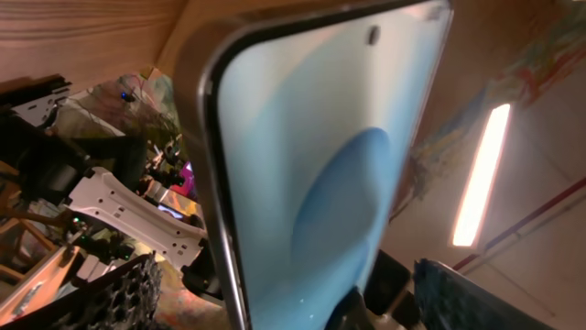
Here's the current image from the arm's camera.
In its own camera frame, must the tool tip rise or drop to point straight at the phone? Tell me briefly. That's a move up.
